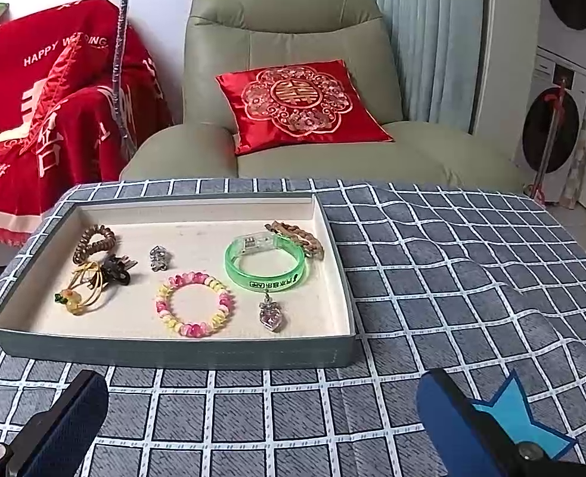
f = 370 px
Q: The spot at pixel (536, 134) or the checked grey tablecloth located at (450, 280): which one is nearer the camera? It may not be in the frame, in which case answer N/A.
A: the checked grey tablecloth located at (450, 280)
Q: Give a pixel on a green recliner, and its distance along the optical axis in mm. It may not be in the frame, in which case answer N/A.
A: (289, 41), 1164 millimetres
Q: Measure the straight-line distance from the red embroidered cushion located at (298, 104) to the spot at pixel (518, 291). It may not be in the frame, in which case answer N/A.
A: roughly 783 millimetres
